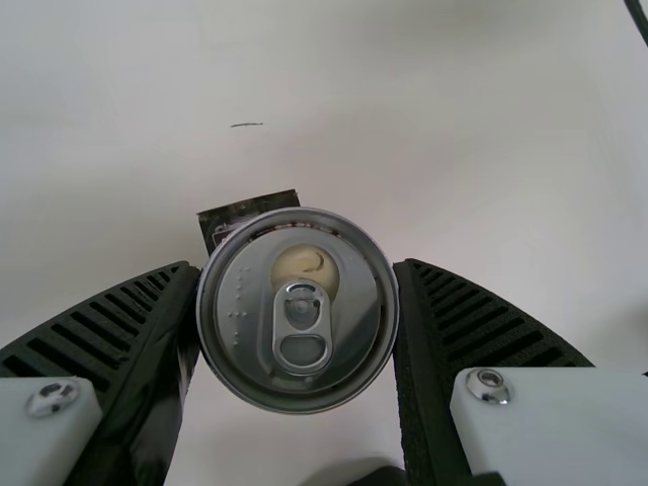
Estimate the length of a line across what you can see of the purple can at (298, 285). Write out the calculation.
Actual size ~ 5.6 cm
Edge pixels: (298, 208), (298, 413)
Size in pixels = 413 - 208 = 205 px
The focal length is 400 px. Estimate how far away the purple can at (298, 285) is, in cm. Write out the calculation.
Depth = focal length * actual size / size in pixels = 400 * 5.6 / 205 = 10.9 cm
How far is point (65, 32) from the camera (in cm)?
28.0
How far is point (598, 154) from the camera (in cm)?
34.9
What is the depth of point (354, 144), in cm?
30.6
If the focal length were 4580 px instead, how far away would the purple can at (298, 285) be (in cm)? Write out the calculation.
Depth = focal length * actual size / size in pixels = 4580 * 5.6 / 205 = 125.1 cm
